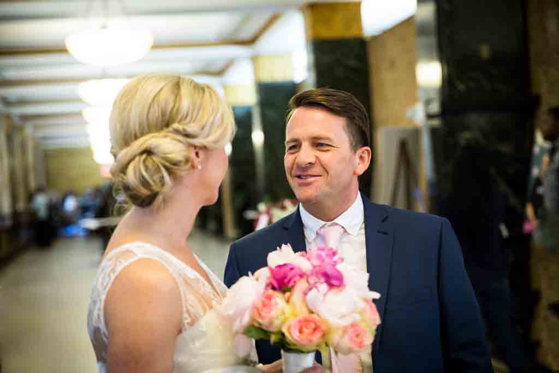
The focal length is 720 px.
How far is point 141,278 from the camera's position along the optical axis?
5.76ft

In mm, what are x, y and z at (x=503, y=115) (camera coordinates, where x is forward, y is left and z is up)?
(5812, -1809, 573)

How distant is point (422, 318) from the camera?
7.66 ft

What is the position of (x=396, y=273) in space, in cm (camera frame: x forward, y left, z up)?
(239, -39, -29)

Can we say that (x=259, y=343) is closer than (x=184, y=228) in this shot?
No

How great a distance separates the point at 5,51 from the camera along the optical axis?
514 inches

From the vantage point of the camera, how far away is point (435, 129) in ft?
19.0

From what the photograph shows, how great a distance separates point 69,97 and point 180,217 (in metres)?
19.6

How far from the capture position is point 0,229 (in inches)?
635

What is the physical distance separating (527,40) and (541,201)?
4.70ft

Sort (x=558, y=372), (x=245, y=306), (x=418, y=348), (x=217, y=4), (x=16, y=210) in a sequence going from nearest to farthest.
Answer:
(x=245, y=306) < (x=418, y=348) < (x=558, y=372) < (x=217, y=4) < (x=16, y=210)

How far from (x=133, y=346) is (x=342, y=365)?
0.80 metres

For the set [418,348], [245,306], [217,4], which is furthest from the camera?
[217,4]

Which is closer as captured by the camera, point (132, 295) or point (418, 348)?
point (132, 295)

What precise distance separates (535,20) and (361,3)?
500 cm

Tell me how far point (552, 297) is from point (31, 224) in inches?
789

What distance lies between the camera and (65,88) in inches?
734

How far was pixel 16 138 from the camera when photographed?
83.1 feet

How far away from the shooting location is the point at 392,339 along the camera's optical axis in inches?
90.7

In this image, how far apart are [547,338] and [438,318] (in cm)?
382

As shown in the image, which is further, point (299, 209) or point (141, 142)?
point (299, 209)

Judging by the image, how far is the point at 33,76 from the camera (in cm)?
1662

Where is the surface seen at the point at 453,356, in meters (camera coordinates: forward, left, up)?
(2.35, -0.57, -0.56)
